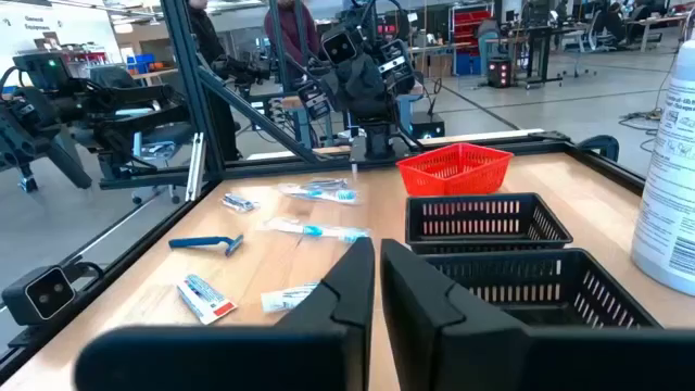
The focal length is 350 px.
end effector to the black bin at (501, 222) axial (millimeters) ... 298
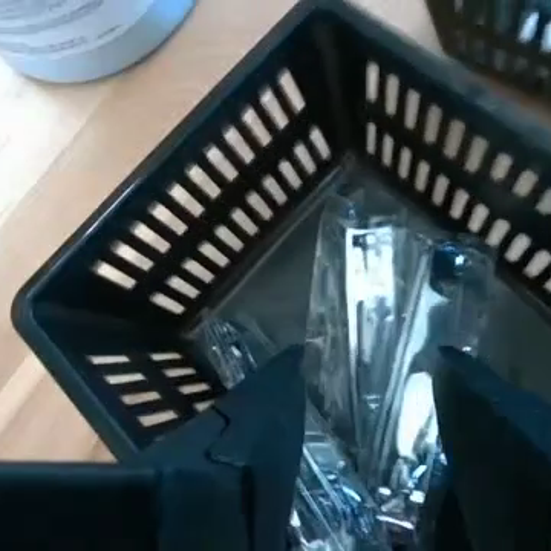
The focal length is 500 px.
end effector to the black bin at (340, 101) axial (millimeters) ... 55
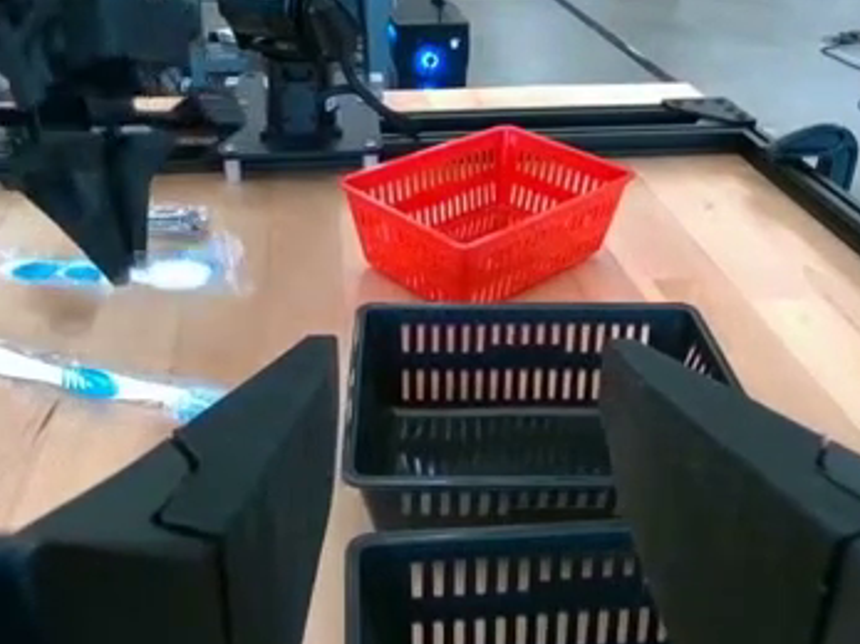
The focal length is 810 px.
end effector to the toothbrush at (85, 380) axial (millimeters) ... 249
